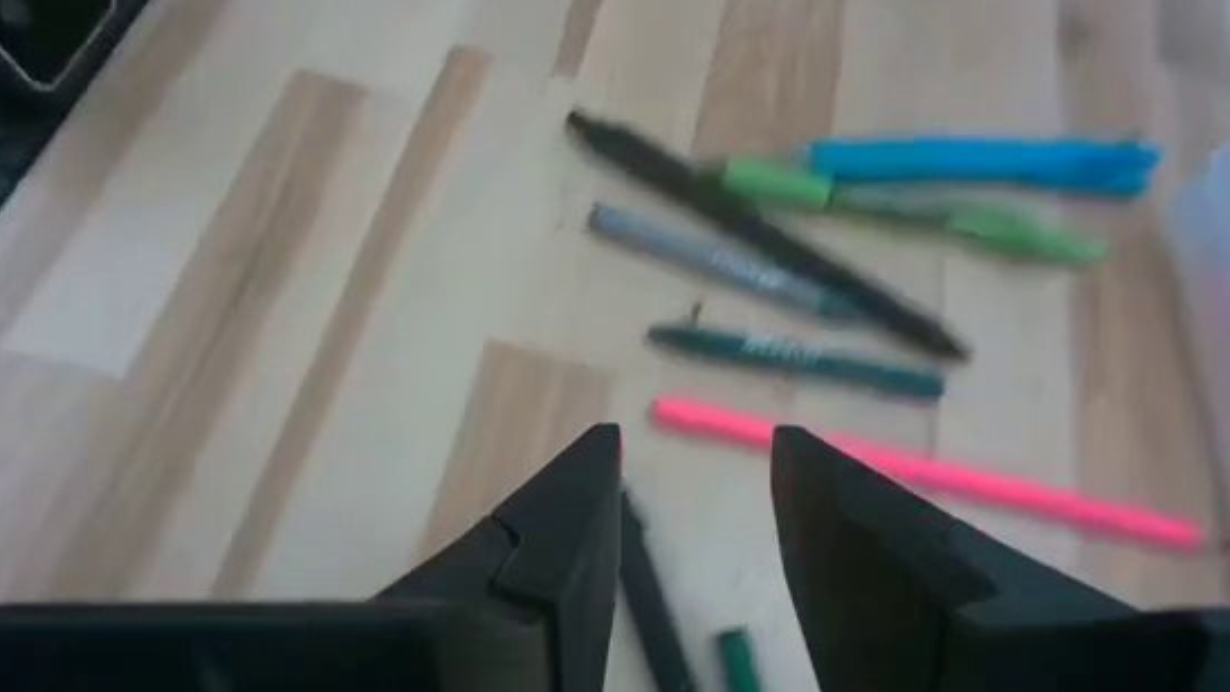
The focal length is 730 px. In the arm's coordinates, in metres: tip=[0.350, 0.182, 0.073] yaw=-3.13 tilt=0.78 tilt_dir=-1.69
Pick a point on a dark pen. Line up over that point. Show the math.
Dark pen: at (654, 603)
Spot straight below the gripper: (622, 538)
Gap right in the picture ≈ 0.008 m
Gap up in the picture ≈ -0.016 m
Picture right, in the arm's axes = (cos(yaw), sin(yaw)) = (cos(-3.13), sin(-3.13)) = (-1.000, -0.012)
Picture up, in the arm's axes = (-sin(yaw), cos(yaw)) = (0.012, -1.000)
Move = gap right × picture right + gap up × picture up = 0.008 × (-1.000, -0.012) + (-0.016) × (0.012, -1.000) = (-0.008, 0.016) m
Target = tip + move = (0.350, 0.182) + (-0.008, 0.016) = (0.342, 0.198) m
Distance to move = √((-0.008)² + 0.016²) = 0.018 m
Lined up already (within 0.02 m)? 0.018 < 0.02, so yes
